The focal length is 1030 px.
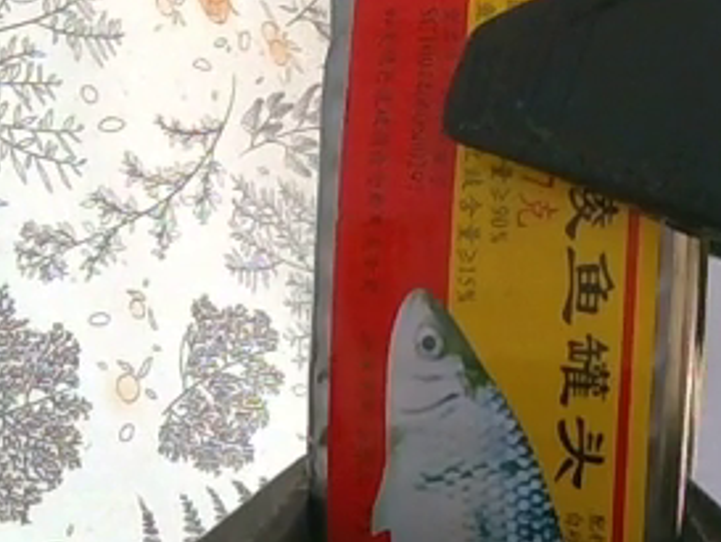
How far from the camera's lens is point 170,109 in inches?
14.27

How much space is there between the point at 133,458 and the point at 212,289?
0.07 m

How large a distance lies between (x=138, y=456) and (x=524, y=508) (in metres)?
0.23

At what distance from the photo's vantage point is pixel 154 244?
1.128 ft

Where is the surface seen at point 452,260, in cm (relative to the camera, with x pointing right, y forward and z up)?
(1.1, 11.6, 0.1)

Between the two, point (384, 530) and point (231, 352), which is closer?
point (384, 530)

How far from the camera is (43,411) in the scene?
0.29 meters

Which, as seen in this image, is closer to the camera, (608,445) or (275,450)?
(608,445)

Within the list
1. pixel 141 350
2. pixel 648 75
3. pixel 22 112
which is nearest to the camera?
pixel 648 75

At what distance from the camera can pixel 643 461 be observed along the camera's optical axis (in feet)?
0.36

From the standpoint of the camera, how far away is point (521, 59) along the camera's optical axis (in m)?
0.11

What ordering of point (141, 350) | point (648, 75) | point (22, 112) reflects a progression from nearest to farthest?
point (648, 75), point (22, 112), point (141, 350)

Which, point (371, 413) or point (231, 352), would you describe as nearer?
point (371, 413)

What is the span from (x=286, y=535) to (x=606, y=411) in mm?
38

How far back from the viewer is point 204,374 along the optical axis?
0.35 meters

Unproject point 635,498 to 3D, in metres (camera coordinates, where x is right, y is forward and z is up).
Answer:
(0.030, 0.110, -0.025)

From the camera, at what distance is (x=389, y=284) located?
0.389ft

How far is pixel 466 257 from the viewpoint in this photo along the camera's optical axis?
0.378 feet

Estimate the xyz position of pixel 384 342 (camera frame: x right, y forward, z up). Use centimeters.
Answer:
(0.3, 11.9, -0.8)

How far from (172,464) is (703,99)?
0.26 meters

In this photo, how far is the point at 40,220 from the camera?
12.10 inches

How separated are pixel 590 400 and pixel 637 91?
33 millimetres

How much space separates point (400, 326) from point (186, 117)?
0.872 feet
